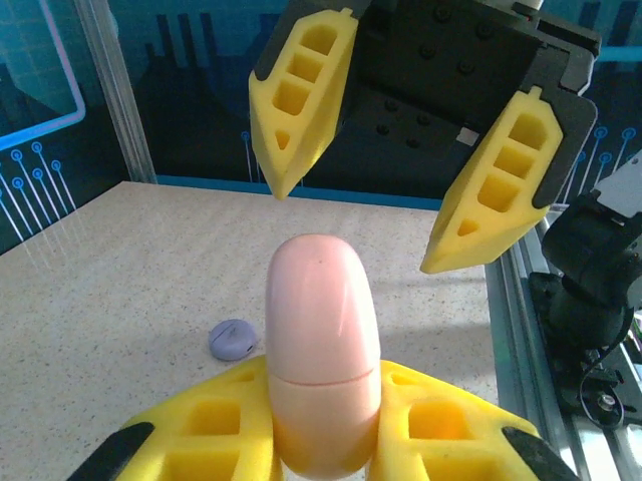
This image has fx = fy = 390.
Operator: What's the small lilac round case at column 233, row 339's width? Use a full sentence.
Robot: The width across the small lilac round case at column 233, row 339 works out to 5.1cm.
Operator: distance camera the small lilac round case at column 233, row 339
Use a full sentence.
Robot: The distance between the lens and the small lilac round case at column 233, row 339 is 40.7cm.
